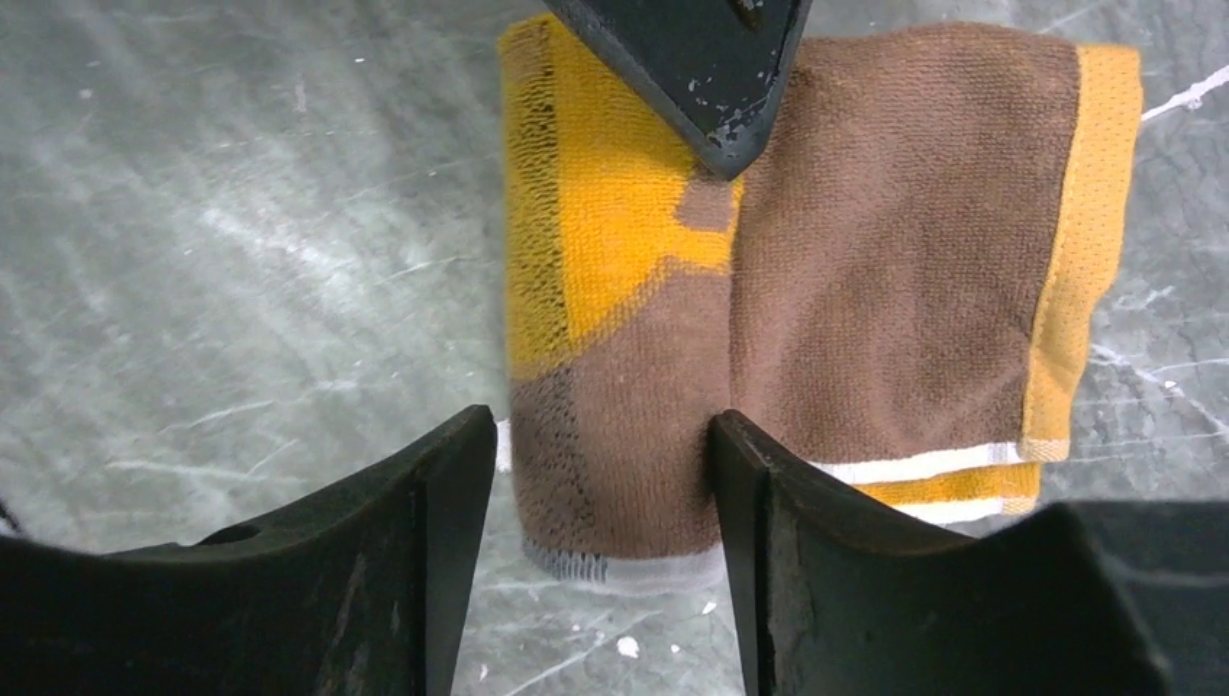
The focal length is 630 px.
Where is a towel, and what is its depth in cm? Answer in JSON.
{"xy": [851, 293], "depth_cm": 16.6}
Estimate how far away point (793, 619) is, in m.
0.075
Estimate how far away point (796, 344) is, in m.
0.167
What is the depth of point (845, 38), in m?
0.156
